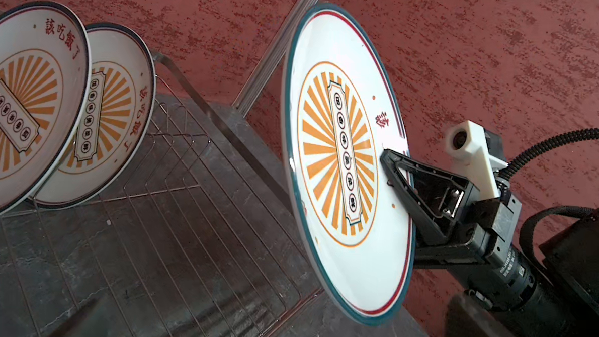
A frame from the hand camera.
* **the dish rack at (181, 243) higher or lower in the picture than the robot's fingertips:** higher
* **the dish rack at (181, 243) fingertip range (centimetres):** 35.5
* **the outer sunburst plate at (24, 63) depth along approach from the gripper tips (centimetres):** 23.8
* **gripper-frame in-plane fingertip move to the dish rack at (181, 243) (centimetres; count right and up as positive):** (-11.3, -22.5)
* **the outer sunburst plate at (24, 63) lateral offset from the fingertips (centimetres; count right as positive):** -22.5
